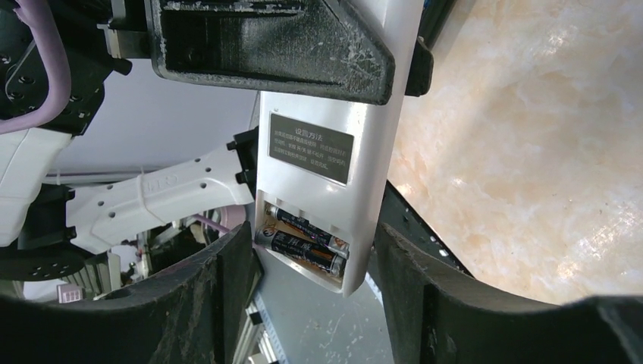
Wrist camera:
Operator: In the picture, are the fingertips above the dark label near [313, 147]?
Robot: no
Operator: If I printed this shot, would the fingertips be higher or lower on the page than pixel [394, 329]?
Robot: higher
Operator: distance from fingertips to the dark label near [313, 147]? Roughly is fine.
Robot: 5 centimeters
